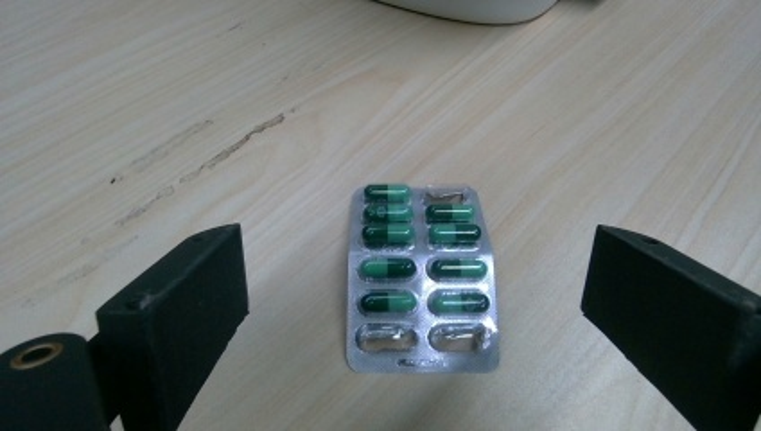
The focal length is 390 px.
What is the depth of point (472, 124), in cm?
20.6
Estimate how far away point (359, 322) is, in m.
0.153
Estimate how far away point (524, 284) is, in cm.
16.5
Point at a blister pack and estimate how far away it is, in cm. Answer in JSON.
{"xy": [420, 309], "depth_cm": 15.3}
